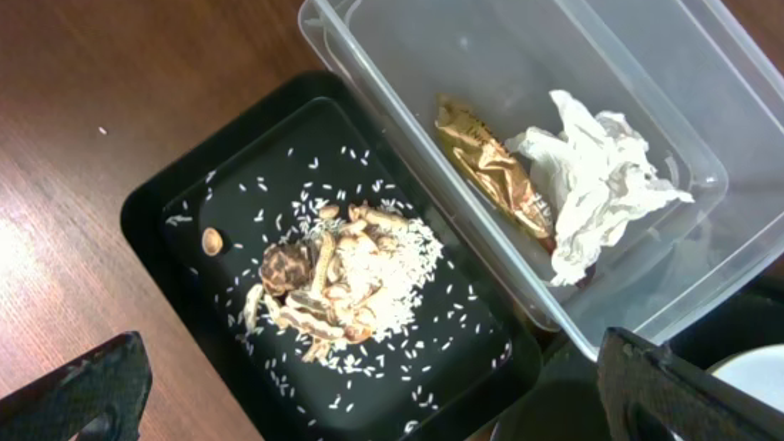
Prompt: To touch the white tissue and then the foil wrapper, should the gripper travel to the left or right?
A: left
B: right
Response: A

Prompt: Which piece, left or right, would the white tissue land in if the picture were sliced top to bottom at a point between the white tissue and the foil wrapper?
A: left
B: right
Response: B

